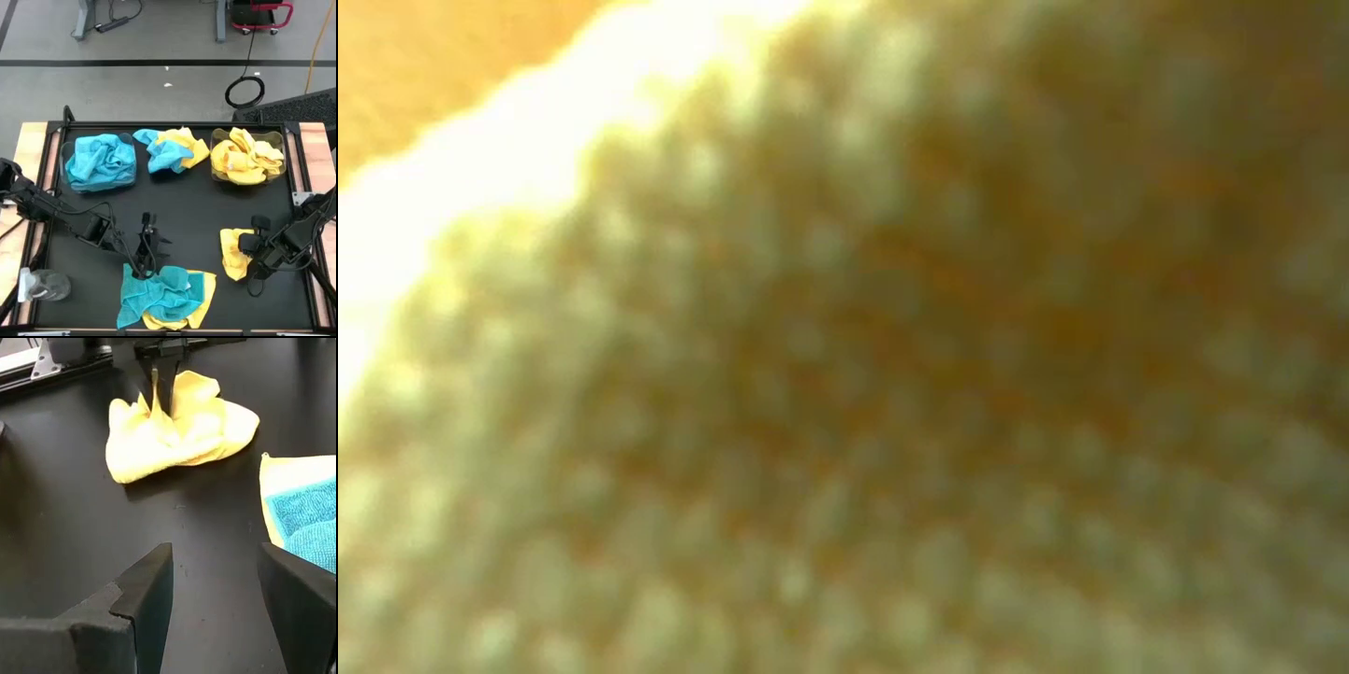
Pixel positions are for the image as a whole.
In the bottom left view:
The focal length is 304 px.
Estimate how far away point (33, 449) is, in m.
0.391
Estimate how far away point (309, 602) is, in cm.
7.0
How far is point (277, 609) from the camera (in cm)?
8.9
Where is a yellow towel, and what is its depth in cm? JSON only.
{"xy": [177, 427], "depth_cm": 31.7}
